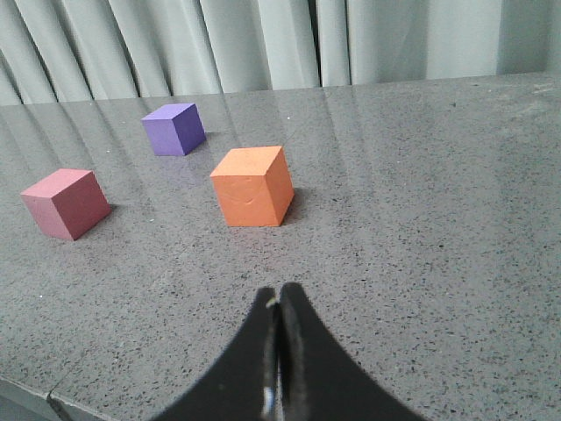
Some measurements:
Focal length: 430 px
distance from the surface at 158,326 to the surface at 492,115? In inches, please. Answer: 18.1
distance from the surface at 128,347 to the surface at 415,78? In inches, please. Answer: 24.1
distance from the surface at 243,345 to the surface at 516,280? In inches, please. Answer: 11.5
What is the depth value of the surface at 158,326? In inches, please. Answer: 13.9
Which is the far one, the surface at 417,192 or the surface at 128,347? Answer: surface at 417,192
